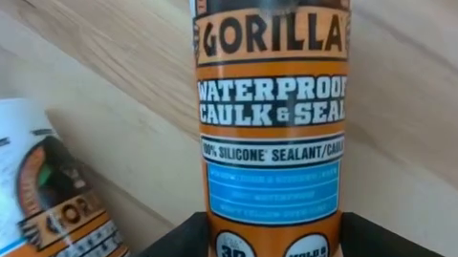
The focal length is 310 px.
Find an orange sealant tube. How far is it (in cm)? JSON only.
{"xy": [272, 178], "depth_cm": 8.2}
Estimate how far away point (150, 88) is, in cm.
12.9
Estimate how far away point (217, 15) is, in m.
0.077
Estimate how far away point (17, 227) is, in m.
0.118
